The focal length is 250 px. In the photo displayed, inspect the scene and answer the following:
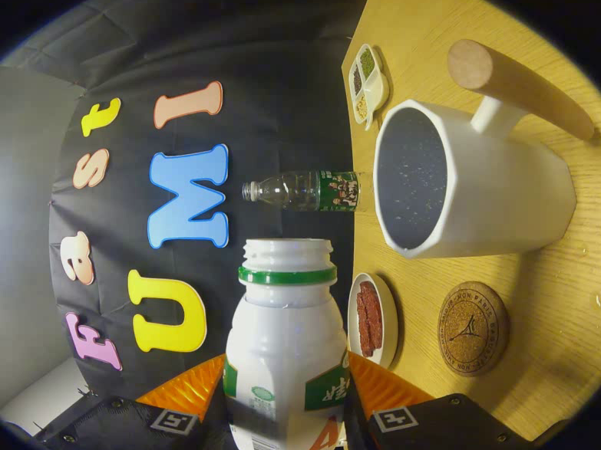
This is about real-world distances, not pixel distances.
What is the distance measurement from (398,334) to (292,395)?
234mm

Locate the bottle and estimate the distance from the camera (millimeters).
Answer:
(287, 349), 82 millimeters

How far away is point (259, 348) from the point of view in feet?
0.273

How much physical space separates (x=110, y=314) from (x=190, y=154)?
2.428ft

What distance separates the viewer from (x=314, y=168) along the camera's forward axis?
2.410 feet

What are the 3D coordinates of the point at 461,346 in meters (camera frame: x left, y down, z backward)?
(-0.118, 0.095, -0.132)

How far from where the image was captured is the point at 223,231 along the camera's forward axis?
72.0cm

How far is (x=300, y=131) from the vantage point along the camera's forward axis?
75.0 cm

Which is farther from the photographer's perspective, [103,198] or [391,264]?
[103,198]

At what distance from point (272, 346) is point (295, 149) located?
733mm

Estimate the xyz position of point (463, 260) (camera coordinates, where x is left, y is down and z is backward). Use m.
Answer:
(-0.124, 0.026, -0.160)

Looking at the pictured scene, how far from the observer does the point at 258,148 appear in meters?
0.748

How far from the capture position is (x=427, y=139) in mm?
97

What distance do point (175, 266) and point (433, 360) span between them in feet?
2.449

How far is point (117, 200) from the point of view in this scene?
749mm

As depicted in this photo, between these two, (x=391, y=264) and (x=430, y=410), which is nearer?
(x=430, y=410)

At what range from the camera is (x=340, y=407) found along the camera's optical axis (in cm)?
8.3

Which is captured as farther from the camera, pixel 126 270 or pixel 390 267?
pixel 126 270
